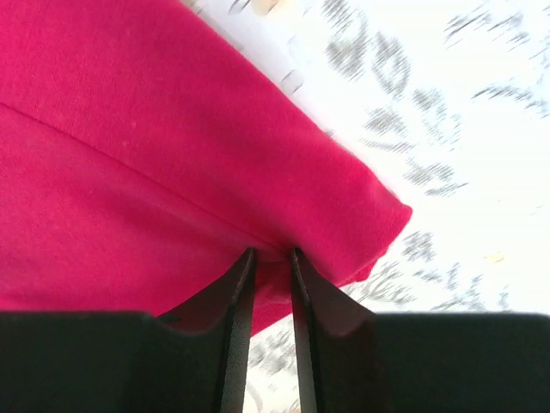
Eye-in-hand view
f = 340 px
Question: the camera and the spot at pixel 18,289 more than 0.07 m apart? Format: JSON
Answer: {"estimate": true}

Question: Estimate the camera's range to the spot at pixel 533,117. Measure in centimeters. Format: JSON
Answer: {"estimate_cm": 15.0}

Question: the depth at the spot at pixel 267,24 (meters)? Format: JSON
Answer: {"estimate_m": 0.114}

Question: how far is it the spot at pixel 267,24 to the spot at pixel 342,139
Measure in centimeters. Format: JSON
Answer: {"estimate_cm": 5.1}

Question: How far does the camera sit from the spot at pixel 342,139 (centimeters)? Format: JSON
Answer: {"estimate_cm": 13.8}

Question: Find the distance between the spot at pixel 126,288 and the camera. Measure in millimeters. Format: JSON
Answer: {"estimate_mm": 152}

